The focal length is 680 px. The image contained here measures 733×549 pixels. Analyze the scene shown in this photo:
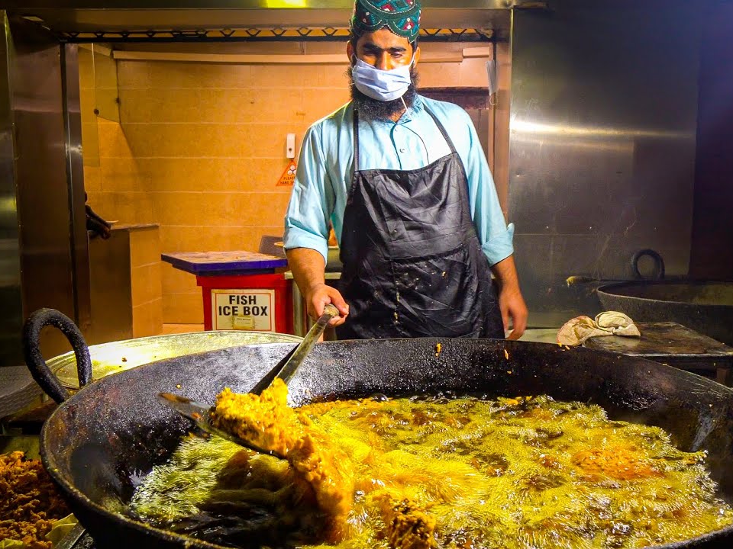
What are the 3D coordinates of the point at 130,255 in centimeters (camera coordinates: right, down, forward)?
(-210, -17, 618)

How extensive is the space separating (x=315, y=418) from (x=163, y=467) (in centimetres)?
36

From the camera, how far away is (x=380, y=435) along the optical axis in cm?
139

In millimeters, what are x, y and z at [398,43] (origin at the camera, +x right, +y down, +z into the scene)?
(118, -835, 2460)

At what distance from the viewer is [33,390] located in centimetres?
275

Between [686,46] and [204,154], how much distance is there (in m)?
4.62

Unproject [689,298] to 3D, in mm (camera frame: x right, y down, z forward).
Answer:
(1581, 118, 3266)

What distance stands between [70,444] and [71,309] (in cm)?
377

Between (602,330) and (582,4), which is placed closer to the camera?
(602,330)

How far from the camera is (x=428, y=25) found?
3647 millimetres

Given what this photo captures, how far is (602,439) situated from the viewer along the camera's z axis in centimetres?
135

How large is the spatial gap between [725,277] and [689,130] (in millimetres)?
917

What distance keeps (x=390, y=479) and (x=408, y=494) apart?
0.20ft

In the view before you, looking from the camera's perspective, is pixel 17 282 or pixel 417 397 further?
pixel 17 282

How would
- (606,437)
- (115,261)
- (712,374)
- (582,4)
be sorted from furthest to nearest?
1. (115,261)
2. (582,4)
3. (712,374)
4. (606,437)

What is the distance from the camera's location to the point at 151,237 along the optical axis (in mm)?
6692

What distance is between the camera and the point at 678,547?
65 centimetres

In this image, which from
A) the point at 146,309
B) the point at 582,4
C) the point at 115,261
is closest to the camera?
the point at 582,4

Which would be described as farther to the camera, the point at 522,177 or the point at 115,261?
the point at 115,261

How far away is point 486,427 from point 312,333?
1.38 feet

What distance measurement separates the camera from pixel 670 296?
126 inches

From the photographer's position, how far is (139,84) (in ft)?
21.8

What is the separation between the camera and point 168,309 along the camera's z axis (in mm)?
6954
